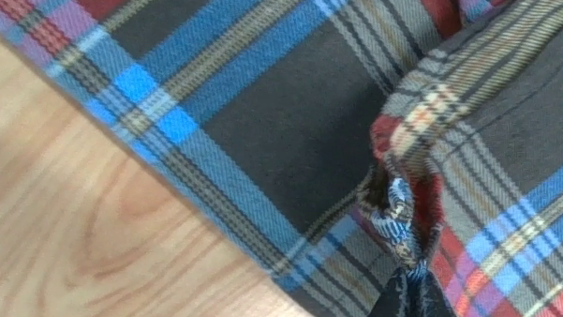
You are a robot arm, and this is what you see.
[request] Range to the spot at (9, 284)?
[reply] Roughly 7 inches.
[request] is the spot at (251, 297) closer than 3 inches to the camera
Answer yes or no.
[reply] No
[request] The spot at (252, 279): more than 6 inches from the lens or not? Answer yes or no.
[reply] Yes
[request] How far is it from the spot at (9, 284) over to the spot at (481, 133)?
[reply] Approximately 5 inches.
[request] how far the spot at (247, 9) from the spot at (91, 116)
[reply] It comes to 2 inches.
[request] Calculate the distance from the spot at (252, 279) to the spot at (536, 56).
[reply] Roughly 4 inches.
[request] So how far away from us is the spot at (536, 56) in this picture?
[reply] Close to 6 inches.
